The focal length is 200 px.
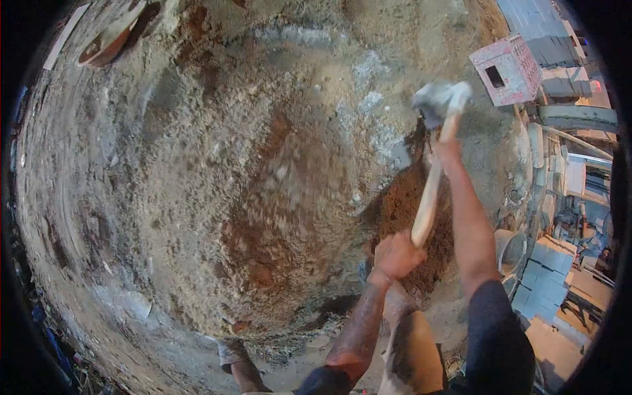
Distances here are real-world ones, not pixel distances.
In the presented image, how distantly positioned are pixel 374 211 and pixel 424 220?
0.30m

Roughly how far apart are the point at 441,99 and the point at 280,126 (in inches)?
23.12

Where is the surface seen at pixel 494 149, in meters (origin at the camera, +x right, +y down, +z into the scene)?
(0.980, -0.253, 0.784)

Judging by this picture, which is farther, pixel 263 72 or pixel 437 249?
pixel 437 249

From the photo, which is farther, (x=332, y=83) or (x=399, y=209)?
(x=399, y=209)

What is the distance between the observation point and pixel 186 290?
0.38 m

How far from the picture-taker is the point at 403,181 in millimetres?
805

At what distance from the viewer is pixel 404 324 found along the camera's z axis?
1.205 feet

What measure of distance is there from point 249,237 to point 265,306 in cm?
15.2

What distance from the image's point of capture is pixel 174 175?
46.6 cm

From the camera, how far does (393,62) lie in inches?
24.79

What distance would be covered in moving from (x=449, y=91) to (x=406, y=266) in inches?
24.72

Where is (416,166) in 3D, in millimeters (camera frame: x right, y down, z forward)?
(431, -126, 806)

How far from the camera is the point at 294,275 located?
0.44 metres

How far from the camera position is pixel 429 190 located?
1.296 ft

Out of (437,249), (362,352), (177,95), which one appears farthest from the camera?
(437,249)

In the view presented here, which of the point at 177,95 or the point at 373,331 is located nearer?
the point at 373,331

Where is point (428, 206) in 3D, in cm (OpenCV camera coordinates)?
(22.8, 2.4, 37.2)

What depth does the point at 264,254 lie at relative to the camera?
15.41 inches

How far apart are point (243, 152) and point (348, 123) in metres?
0.41

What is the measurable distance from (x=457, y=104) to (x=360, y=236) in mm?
530

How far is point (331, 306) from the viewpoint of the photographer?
81.2 cm

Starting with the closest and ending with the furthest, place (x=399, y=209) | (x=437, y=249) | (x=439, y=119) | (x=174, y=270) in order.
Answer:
(x=174, y=270) → (x=439, y=119) → (x=399, y=209) → (x=437, y=249)
